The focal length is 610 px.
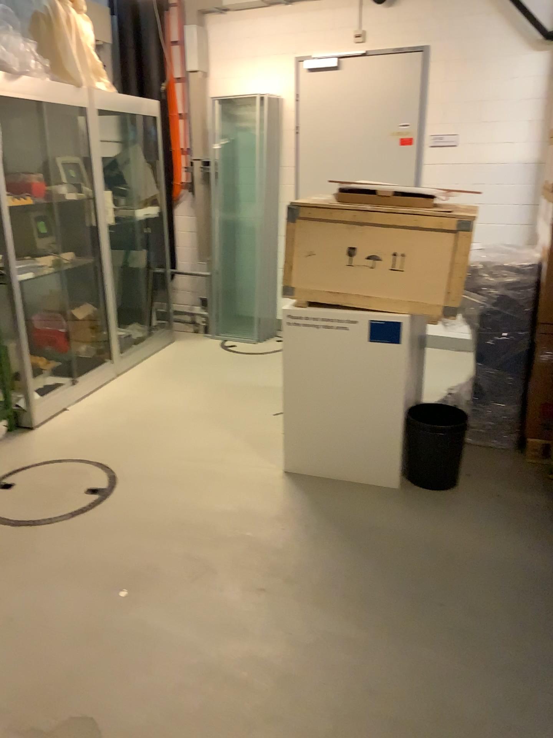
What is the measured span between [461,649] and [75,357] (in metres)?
3.14

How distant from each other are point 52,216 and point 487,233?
10.7 ft

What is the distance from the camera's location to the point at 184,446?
3.48 metres

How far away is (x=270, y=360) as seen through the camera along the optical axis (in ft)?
16.3

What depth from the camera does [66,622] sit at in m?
2.16

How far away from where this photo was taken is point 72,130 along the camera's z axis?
4.35m

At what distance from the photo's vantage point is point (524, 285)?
3131mm

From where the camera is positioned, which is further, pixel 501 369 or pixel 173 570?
pixel 501 369

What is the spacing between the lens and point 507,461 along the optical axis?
3.25 meters

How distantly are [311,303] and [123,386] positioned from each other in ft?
6.55

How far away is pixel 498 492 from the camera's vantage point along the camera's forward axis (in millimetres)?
2939

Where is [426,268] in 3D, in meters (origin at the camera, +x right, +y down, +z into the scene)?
(0.67, -0.41, 2.70)

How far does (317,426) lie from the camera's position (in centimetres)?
306

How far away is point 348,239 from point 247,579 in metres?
1.52

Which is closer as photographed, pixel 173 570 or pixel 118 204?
pixel 173 570

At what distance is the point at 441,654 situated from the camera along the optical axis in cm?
199

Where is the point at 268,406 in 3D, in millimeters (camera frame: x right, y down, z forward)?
(-49, 299, 4023)

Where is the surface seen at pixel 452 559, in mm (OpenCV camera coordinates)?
(709, 795, 2459)

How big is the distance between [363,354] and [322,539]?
33.5 inches

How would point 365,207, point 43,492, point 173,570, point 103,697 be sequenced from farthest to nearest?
point 43,492
point 365,207
point 173,570
point 103,697

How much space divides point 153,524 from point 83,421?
1.35 m

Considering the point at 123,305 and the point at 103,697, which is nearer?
the point at 103,697

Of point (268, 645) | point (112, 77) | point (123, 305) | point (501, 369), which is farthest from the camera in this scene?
point (123, 305)
